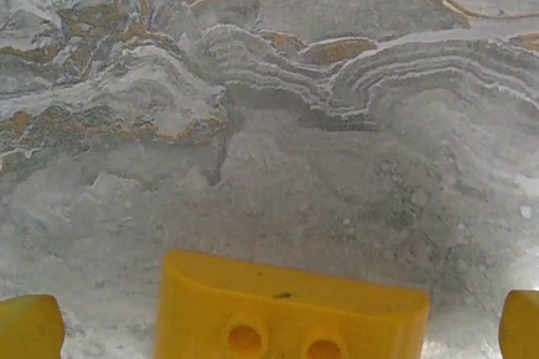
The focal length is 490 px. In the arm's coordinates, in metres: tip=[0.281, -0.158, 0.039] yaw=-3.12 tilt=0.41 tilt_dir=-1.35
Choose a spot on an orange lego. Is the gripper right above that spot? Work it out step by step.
Orange lego: pixel (269, 350)
Where the gripper would land: (280, 308)
Error right in the picture ≈ -0.002 m
Error up in the picture ≈ -0.009 m
Picture right, in the arm's axes = (cos(yaw), sin(yaw)) = (cos(-3.12), sin(-3.12)) = (-1.000, -0.022)
Picture up, in the arm's axes = (-sin(yaw), cos(yaw)) = (0.022, -1.000)
Move = error right * picture right + error up * picture up = -0.002 * (-1.000, -0.022) + (-0.009) * (0.022, -1.000) = (0.002, 0.009) m
New position = tip + move = (0.281, -0.158) + (0.002, 0.009) = (0.283, -0.149) m
Distance to move = sqrt(0.002^2 + 0.009^2) = 0.009 m
Lined up (within 0.02 m)? 0.009 < 0.02, so yes
